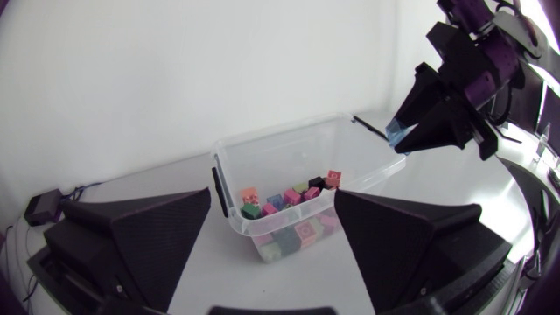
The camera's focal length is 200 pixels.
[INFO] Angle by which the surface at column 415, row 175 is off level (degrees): 0
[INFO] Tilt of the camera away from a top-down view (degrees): 53
